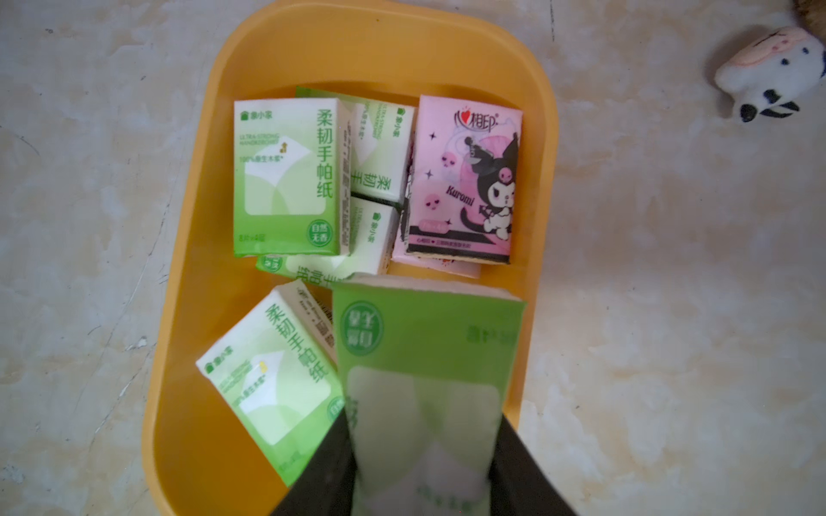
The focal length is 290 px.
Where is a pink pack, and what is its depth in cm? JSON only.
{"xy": [463, 183], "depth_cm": 14.3}
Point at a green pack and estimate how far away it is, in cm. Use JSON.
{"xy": [291, 133], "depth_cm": 14.7}
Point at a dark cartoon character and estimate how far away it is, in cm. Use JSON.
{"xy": [494, 170], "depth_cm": 14.5}
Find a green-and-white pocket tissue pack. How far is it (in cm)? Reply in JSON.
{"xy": [268, 366], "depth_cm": 13.8}
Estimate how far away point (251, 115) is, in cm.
14.8
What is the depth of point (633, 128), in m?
0.202
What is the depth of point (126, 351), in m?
0.202
